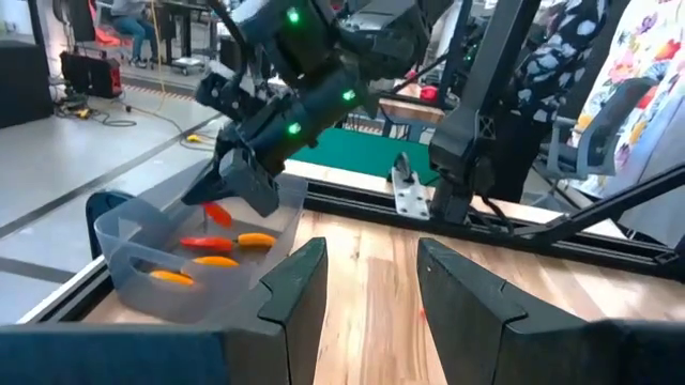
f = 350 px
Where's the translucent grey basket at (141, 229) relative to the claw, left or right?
left
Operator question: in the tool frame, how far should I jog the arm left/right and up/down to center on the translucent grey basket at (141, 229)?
left: 8.5 inches, down: 3.8 inches
